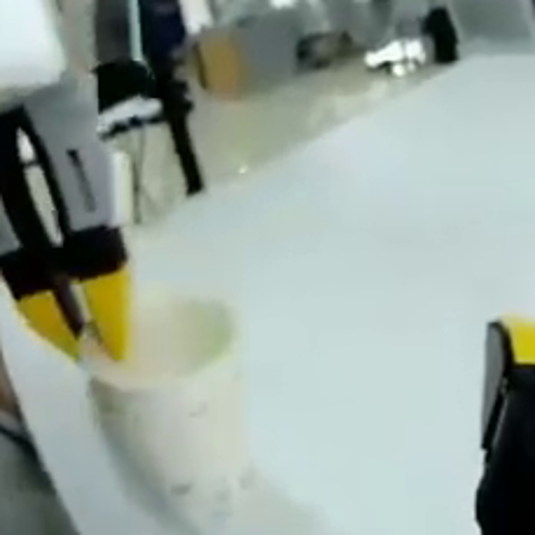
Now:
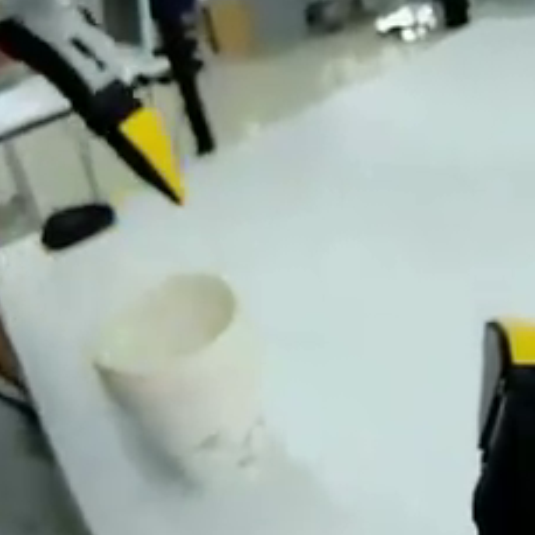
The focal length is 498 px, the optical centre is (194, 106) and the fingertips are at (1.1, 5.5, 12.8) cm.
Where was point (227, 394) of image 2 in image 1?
[224, 419]
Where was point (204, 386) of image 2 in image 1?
[203, 408]
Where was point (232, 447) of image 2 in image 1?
[227, 476]
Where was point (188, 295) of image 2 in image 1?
[187, 315]
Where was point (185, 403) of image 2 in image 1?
[183, 424]
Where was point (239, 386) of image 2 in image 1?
[236, 413]
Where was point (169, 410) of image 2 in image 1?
[167, 431]
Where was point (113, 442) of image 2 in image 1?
[110, 467]
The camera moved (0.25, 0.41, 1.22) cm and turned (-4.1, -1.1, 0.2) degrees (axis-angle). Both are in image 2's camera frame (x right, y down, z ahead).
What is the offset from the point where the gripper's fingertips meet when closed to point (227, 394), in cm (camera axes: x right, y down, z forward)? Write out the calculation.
In image 1: (224, 419)
Lens distortion: too large to triangulate
Depth by eye ≈ 18.6 cm
Right of the camera ≈ 1.4 cm
Down from the camera ≈ 12.3 cm
From the fingertips = (right, down, depth) - fingertips = (1.4, 12.3, 18.6) - (1.1, 5.5, 12.8) = (0.3, 6.8, 5.8) cm
Between the fingers? no
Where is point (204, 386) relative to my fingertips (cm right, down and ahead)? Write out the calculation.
In image 1: (203, 408)
Lens distortion: too large to triangulate
Depth by eye ≈ 18.1 cm
Right of the camera ≈ 0.4 cm
Down from the camera ≈ 11.5 cm
From the fingertips = (right, down, depth) - fingertips = (0.4, 11.5, 18.1) - (1.1, 5.5, 12.8) = (-0.7, 6.0, 5.3) cm
Between the fingers? no
